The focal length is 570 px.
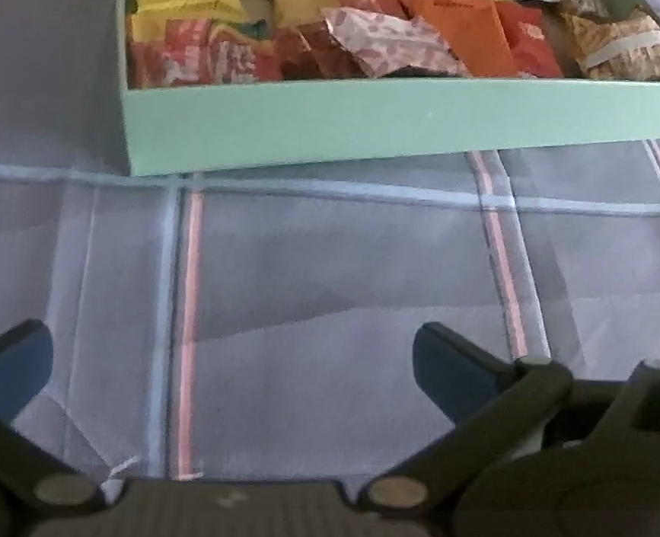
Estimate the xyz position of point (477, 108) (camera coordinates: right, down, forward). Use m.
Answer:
(0.077, -0.078, 0.274)

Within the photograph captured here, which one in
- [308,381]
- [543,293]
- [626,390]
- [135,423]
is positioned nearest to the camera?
[626,390]

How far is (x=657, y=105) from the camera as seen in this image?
0.321 meters

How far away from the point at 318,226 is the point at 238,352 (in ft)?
0.236

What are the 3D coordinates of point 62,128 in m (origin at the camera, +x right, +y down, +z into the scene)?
(-0.133, -0.069, 0.254)

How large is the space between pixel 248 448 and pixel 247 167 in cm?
13.2

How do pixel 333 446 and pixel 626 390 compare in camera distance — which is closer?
pixel 626 390

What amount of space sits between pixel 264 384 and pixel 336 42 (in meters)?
0.166

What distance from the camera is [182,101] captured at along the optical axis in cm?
21.6

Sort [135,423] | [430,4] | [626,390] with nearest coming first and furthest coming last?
[626,390] → [135,423] → [430,4]

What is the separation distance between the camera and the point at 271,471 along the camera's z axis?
0.691 feet

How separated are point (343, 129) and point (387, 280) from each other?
7.3cm

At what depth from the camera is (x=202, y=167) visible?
259 millimetres

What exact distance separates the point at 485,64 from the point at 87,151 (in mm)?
228

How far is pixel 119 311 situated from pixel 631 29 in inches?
14.15

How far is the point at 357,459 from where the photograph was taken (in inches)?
8.68

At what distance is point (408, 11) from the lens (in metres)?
0.338

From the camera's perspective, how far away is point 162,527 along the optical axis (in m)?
0.056

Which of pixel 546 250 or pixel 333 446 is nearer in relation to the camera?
pixel 333 446

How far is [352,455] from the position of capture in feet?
0.725

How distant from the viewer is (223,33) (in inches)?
10.76

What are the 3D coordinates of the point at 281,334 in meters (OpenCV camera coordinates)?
(-0.020, 0.028, 0.237)

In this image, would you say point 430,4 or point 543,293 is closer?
point 543,293
